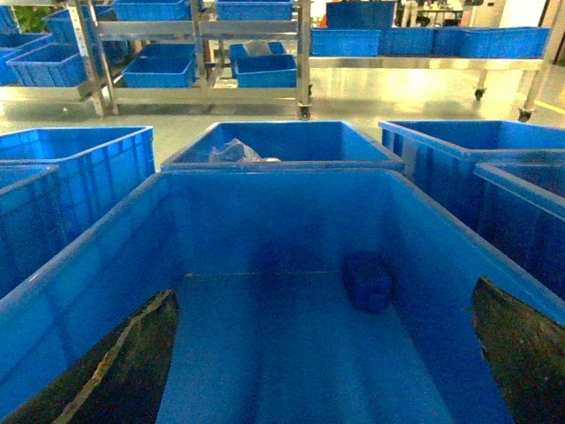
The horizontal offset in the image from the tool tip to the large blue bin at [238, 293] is 7.6cm left.
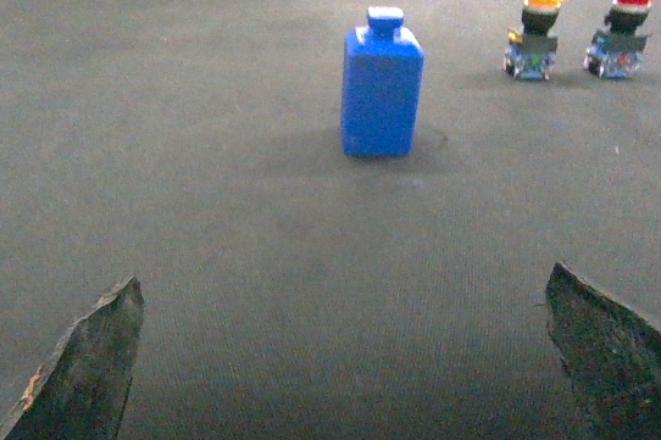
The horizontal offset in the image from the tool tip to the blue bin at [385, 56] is 4.6cm right.
